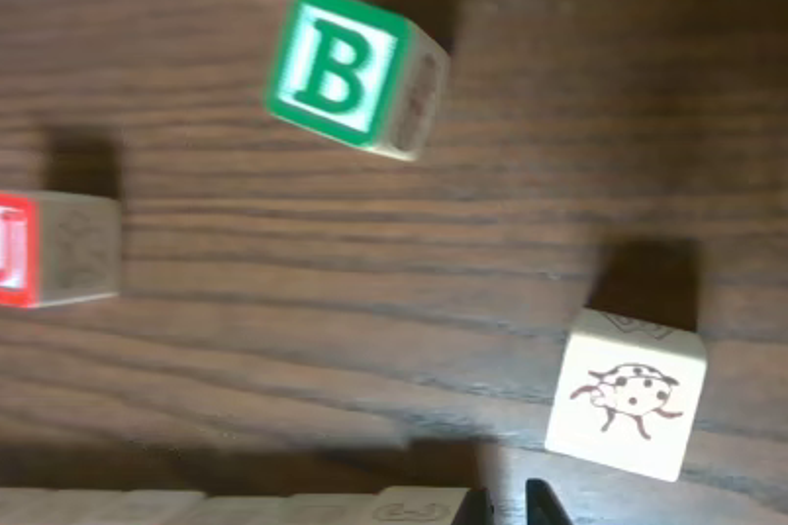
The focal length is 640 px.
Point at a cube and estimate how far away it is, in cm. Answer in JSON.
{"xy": [361, 69], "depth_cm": 14.3}
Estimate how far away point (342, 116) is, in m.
0.14
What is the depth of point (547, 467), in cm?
17.8
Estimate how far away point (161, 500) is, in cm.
20.0
